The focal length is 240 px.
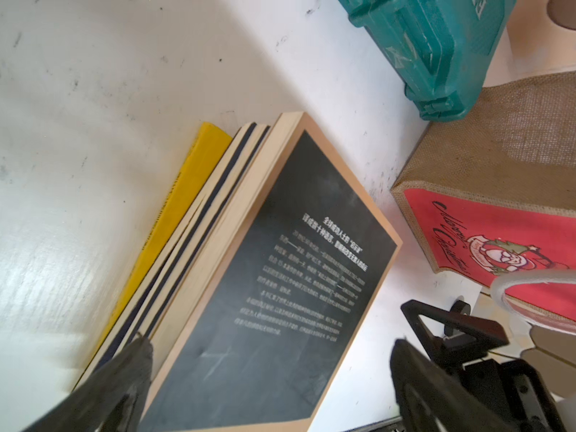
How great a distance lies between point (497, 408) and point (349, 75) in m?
0.30

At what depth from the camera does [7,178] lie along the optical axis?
0.12 meters

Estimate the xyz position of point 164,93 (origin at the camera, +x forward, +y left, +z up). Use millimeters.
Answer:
(156, 84, 77)

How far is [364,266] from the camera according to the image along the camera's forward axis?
0.17 m

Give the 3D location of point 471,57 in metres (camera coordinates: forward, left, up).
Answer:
(0.275, -0.197, 0.161)

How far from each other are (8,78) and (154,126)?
0.07 meters

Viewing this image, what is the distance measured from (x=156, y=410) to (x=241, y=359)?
4.0 cm

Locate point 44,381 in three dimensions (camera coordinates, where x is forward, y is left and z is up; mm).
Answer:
(149, 163, -103)

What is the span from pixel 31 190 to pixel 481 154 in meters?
0.43

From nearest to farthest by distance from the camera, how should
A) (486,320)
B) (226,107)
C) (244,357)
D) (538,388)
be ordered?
1. (244,357)
2. (226,107)
3. (538,388)
4. (486,320)

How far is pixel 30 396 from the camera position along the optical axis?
0.15 metres

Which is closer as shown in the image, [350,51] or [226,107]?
[226,107]

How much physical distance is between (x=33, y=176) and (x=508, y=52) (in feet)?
2.25

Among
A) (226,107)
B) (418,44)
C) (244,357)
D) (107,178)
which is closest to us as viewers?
(244,357)

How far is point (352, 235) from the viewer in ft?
0.51

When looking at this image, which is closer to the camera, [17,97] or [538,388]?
[17,97]

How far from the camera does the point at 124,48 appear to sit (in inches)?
5.47

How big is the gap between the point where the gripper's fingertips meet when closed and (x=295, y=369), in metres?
0.07

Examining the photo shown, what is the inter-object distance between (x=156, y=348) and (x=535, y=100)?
0.42 meters

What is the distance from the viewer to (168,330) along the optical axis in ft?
0.34

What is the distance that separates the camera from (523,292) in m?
0.35

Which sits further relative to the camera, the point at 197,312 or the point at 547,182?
the point at 547,182

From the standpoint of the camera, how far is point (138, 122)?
0.15 metres

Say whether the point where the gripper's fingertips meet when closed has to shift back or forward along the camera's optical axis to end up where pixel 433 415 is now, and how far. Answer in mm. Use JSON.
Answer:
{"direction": "back", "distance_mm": 21}

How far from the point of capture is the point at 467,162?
31.3 centimetres

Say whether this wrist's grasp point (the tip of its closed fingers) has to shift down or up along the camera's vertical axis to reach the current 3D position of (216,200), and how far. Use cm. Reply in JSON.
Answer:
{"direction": "up", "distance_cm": 5.8}

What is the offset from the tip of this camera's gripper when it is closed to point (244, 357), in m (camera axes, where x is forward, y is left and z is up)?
(0.028, 0.016, -0.018)
